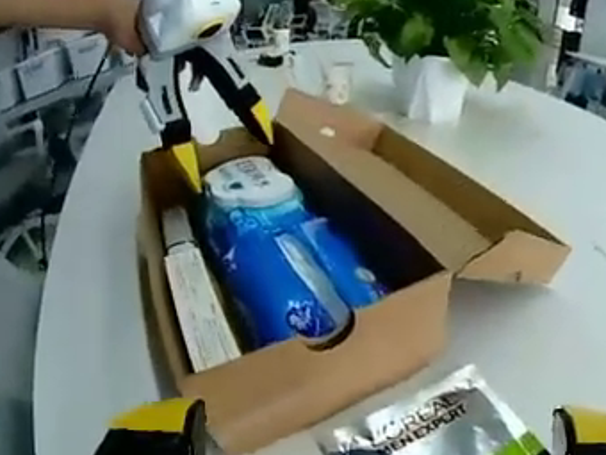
The camera is separated from the spot at pixel <514, 216> by 0.306 m.
The estimated depth of the spot at pixel <389, 432> from the camera is 0.202 m.
The 3D distance between the spot at pixel <514, 216> and the spot at pixel <355, 380> comes to 0.217 m.
The spot at pixel <369, 366> sits 0.202 m from the camera.
Out of the spot at pixel <355, 380> and the spot at pixel <161, 24>, the one further from the camera is the spot at pixel <161, 24>.
Between the spot at pixel <553, 8> and the spot at pixel <389, 432>, the distance is 6.571 m.
For the spot at pixel <98, 263> versus the spot at pixel <553, 8>, closer to the camera is the spot at pixel <98, 263>.
